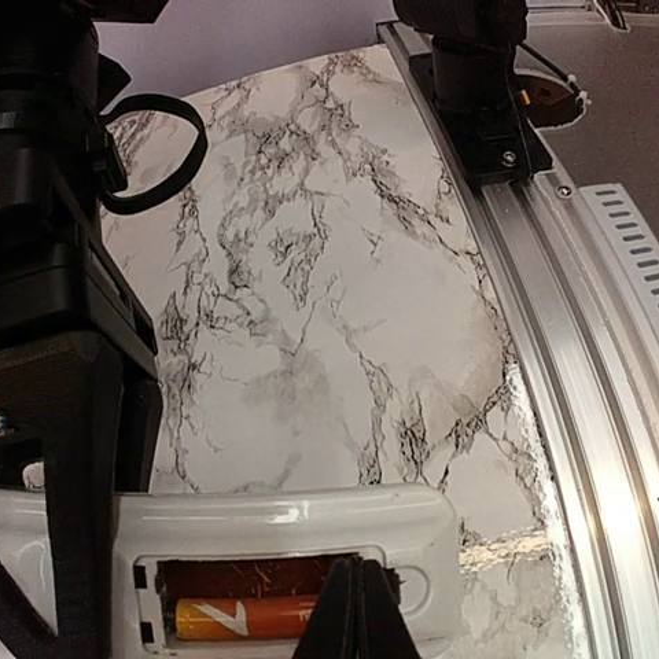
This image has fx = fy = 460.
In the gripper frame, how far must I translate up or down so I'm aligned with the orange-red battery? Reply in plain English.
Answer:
In the end effector frame, the vertical misalignment between the approach axis and the orange-red battery is 0.3 inches down.
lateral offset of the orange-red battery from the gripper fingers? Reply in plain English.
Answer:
Compared with the fingertips, the orange-red battery sits off to the side by 0.8 inches left.
